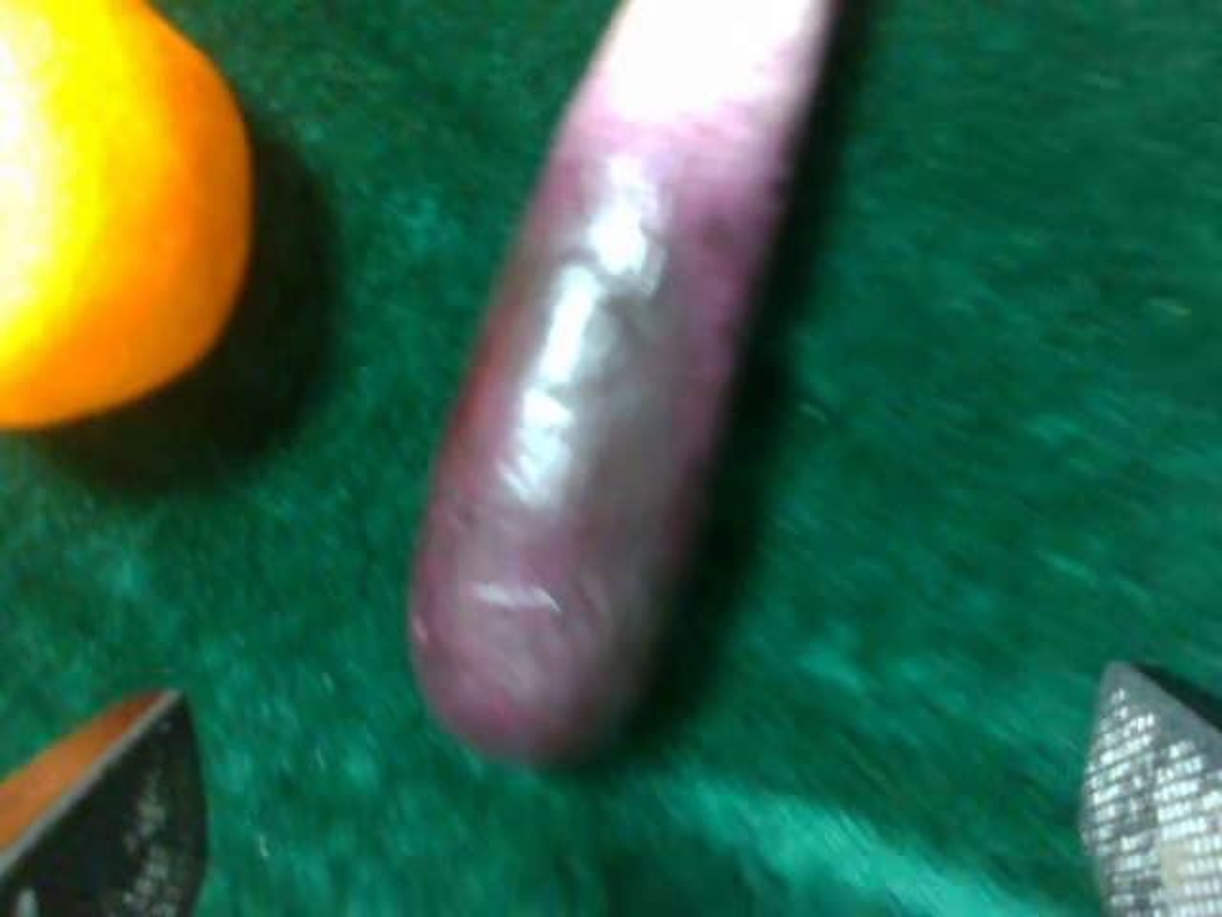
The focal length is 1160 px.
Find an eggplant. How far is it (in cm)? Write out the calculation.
Pixel: (611, 383)
Edge pixels: (486, 328), (732, 396)
Size in the image = sqrt((732 - 486)**2 + (396 - 328)**2) = 255 px
Real size ~ 3.8 cm
Depth = focal length * real size / size in the image = 1160 * 3.8 / 255 = 17.3 cm
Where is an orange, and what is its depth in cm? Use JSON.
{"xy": [94, 211], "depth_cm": 16.2}
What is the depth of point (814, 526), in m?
0.198
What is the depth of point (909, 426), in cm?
19.5
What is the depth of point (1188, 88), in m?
0.186
